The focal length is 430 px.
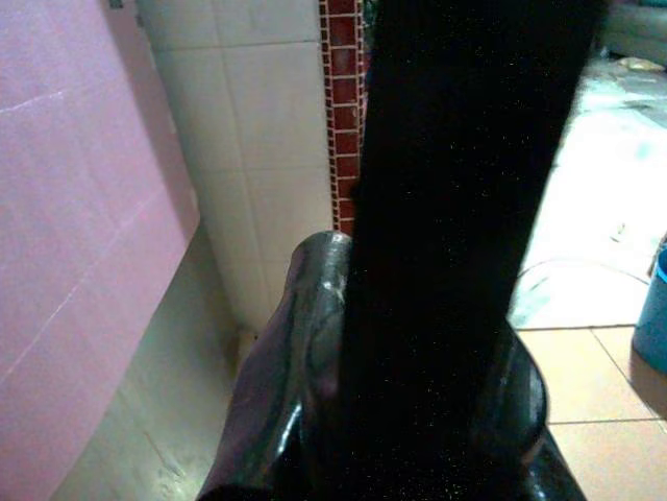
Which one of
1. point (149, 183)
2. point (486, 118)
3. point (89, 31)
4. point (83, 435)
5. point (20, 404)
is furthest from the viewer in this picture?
point (149, 183)

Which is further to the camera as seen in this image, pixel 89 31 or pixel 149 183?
pixel 149 183

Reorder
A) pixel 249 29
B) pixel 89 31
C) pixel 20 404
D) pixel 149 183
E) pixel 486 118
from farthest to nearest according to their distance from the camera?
pixel 249 29 → pixel 149 183 → pixel 89 31 → pixel 20 404 → pixel 486 118

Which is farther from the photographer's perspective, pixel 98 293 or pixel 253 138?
pixel 253 138

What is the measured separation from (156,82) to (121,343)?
16.80 inches

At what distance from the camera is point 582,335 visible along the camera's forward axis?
1143 millimetres

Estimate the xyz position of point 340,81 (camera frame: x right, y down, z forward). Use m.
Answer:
(0.008, -0.316, 0.805)

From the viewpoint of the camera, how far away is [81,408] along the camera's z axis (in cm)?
42.9

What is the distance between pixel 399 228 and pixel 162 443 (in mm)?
687

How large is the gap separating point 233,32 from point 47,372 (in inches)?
25.38

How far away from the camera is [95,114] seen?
1.646 feet

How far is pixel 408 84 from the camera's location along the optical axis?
5.5cm

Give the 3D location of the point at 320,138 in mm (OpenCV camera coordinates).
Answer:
(-32, -227, 876)

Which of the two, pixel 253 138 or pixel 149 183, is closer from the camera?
pixel 149 183

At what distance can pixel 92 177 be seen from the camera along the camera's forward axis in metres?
0.484

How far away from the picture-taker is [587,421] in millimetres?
944

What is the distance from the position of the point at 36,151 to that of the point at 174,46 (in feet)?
1.591

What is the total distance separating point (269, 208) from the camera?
38.41 inches

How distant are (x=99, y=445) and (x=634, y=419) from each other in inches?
41.56

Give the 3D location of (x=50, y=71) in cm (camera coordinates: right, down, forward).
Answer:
(-29.1, -18.0, 43.1)

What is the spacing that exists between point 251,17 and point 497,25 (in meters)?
0.827

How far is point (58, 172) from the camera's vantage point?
428 mm

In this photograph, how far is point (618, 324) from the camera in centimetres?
116.4
